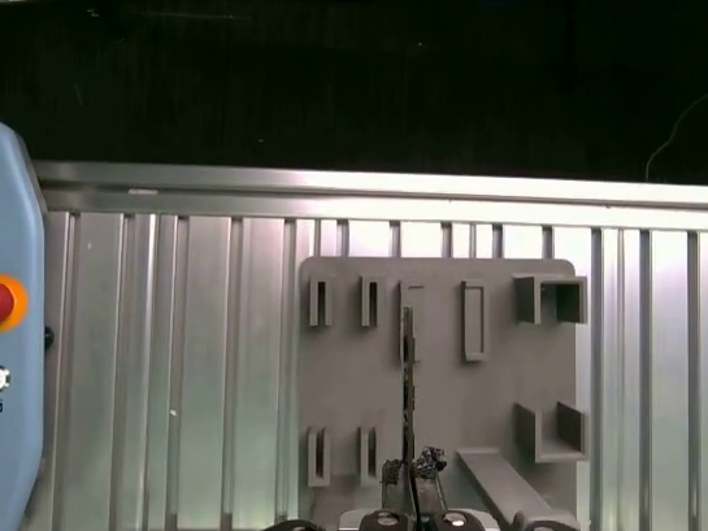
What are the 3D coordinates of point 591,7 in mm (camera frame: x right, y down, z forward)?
(598, -651, 1263)

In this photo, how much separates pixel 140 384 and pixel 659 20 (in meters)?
1.47

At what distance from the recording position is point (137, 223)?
38.7 cm

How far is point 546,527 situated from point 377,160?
1141 mm

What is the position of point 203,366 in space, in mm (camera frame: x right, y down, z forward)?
(-111, 75, 383)

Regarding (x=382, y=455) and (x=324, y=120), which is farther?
(x=324, y=120)

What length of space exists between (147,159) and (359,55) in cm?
55.1

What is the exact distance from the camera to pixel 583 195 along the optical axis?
1.296 ft

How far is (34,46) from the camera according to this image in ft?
3.94

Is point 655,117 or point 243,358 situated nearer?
point 243,358

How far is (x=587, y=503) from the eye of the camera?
1.260 ft

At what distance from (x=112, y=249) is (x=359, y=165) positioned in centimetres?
87.3

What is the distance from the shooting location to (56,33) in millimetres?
1206

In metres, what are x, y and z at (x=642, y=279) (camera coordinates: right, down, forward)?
(0.228, 0.011, 0.395)

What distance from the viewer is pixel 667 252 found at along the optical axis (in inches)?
15.58

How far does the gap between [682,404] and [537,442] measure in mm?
142

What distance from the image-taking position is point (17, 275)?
0.34 m

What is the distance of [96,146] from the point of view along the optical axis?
1192 millimetres

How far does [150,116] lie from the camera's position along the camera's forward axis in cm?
120.1

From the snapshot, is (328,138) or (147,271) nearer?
(147,271)

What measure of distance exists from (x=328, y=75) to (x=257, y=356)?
985 millimetres
